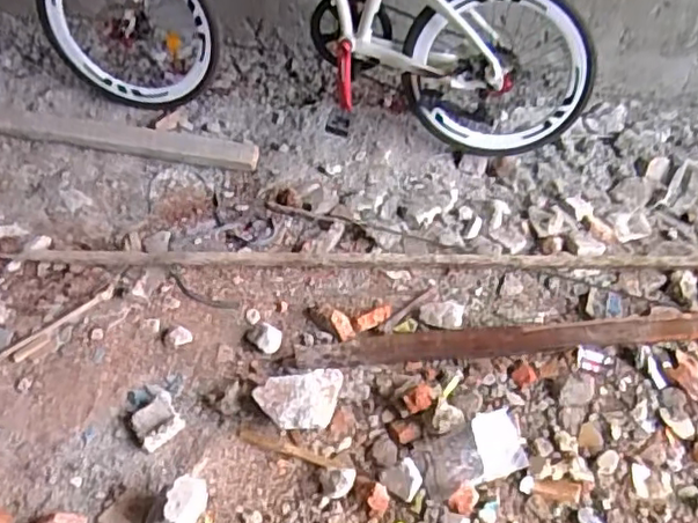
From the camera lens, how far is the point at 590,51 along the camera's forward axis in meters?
1.693

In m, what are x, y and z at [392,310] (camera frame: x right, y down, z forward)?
(0.104, 0.114, 1.558)

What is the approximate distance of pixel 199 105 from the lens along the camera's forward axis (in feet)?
6.843

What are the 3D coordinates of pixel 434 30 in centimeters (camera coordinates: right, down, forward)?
(22.5, -60.0, 174.6)

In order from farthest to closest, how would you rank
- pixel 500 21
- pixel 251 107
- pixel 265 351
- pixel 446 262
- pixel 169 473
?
1. pixel 251 107
2. pixel 500 21
3. pixel 446 262
4. pixel 265 351
5. pixel 169 473

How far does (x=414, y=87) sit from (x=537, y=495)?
1.074m

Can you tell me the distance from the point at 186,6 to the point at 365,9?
0.494m

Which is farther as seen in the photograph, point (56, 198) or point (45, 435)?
point (56, 198)

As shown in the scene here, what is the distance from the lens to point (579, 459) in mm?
1297

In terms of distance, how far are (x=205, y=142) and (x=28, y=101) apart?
24.03 inches

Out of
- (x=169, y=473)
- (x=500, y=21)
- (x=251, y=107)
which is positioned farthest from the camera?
(x=251, y=107)

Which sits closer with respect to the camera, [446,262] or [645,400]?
[645,400]

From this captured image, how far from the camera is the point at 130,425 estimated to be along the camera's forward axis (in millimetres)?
1409

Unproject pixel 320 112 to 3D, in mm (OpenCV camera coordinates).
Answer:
(-84, -453, 2066)

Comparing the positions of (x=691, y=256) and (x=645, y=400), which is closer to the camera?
(x=645, y=400)

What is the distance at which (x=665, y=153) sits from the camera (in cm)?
194.7

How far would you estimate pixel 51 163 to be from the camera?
6.440 ft

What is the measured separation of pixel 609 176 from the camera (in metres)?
1.920

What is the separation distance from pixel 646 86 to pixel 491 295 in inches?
39.50

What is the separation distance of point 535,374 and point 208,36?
1314mm

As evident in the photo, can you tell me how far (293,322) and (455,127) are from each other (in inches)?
30.27

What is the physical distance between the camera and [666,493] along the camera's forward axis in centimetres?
125.8

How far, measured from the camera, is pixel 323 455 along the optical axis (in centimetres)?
135.3
